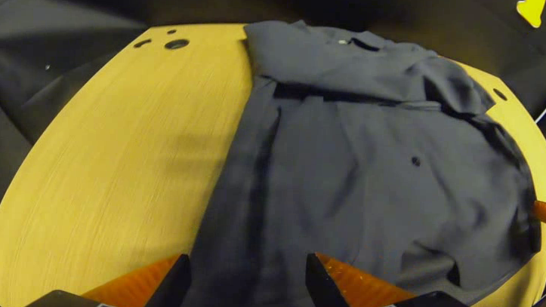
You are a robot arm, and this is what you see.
Relative to the camera, the surface at (439, 192) sits at a depth of 21.8 cm.
Of the surface at (212, 210) and the surface at (88, 125), nearest the camera position is the surface at (212, 210).
The vector from the surface at (212, 210) to the surface at (439, 192) has a length of 23.8 cm.
